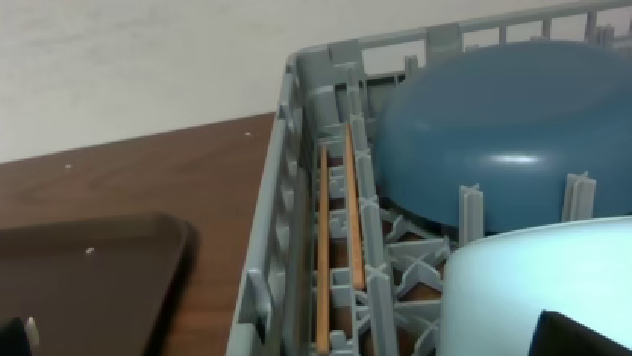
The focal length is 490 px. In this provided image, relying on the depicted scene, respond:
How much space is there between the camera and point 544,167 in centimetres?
27.2

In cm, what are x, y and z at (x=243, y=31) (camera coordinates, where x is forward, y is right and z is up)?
(55.9, -8.4, 16.9)

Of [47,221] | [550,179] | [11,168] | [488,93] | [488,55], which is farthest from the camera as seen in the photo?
[11,168]

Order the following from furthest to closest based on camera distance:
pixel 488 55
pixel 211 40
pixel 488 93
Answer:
pixel 211 40 → pixel 488 55 → pixel 488 93

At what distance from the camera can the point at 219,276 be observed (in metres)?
0.37

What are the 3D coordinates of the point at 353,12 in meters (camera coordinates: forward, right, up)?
(0.557, 0.042, 0.186)

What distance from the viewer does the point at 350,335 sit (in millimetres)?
293

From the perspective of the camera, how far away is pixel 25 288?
0.39 meters

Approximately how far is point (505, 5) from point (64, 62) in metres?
0.52

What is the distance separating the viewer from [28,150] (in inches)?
24.58

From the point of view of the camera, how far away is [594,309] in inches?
6.38

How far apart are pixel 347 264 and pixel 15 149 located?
1.679 ft

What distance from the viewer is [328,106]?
0.51 m

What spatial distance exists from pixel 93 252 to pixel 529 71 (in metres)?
0.37

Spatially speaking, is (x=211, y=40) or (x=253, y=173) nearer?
(x=253, y=173)

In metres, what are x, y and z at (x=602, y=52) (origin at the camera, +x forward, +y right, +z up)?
(0.344, 0.193, 0.085)

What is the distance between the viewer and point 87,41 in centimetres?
55.5

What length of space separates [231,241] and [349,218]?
10.4cm

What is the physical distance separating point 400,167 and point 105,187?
35.1 cm

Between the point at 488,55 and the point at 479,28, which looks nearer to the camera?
the point at 488,55

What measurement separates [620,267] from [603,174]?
0.12 m

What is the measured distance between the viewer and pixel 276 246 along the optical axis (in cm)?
24.9

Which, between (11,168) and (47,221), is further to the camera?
(11,168)
